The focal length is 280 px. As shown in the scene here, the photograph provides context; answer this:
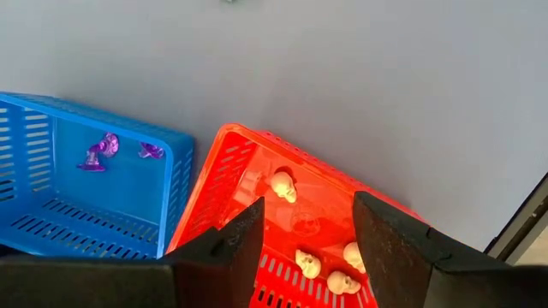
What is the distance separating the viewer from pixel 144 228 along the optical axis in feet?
0.783

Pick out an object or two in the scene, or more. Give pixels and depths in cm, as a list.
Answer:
- blue basket [94,185]: 24.2 cm
- red basket [231,171]: 18.8 cm

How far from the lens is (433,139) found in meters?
0.185

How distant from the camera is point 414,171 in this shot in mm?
194

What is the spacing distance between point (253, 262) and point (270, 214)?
14.0 cm

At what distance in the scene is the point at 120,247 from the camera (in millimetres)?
219

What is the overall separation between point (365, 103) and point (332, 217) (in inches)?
3.52

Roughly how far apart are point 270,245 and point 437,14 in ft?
0.656

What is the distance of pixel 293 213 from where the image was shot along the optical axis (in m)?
0.218

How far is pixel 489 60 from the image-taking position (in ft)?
0.544

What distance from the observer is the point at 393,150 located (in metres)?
0.192

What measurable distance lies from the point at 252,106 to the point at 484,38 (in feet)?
0.491

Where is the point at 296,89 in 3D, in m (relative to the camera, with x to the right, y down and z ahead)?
(0.014, -0.046, 0.191)

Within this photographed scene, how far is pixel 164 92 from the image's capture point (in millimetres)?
208

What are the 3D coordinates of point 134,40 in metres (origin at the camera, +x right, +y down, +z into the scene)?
(-0.103, -0.084, 0.200)

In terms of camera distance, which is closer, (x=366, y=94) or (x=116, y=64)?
(x=366, y=94)

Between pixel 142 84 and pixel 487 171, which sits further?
pixel 142 84

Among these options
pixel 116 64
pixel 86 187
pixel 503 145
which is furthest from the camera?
pixel 86 187
